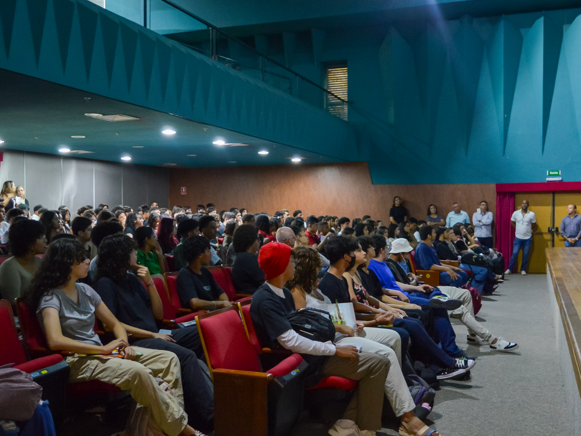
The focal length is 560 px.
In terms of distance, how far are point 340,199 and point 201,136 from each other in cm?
652

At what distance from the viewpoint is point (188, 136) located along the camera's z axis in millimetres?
9787

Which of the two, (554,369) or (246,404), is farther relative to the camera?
(554,369)

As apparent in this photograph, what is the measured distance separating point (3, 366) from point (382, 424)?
2.31m

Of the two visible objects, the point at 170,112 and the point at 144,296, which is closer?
the point at 144,296

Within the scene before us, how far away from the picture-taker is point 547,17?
1325cm

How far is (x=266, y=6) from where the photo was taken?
14189 mm

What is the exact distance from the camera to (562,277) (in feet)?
20.3

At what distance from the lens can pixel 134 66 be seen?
21.6 ft

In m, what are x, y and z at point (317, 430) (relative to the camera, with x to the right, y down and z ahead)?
(0.17, 1.33, 3.47)

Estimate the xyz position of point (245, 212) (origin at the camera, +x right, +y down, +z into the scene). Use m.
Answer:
(-1.09, -0.13, 13.77)

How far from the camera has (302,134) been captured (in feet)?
38.6

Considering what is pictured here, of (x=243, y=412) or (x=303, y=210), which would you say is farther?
(x=303, y=210)

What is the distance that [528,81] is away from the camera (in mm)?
13429

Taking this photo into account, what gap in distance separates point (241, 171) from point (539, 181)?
8011 millimetres

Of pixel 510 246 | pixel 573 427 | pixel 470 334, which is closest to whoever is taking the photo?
pixel 573 427

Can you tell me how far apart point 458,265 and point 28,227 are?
6.16 meters

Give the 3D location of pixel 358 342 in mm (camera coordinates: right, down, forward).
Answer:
(419, 768, 3443)

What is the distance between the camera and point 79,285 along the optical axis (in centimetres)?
334

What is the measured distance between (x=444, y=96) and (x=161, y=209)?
7757 mm

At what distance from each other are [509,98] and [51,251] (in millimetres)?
12670

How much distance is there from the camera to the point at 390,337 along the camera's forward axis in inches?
146

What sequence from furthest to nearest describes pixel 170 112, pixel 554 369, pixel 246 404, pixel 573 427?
pixel 170 112 > pixel 554 369 > pixel 573 427 > pixel 246 404
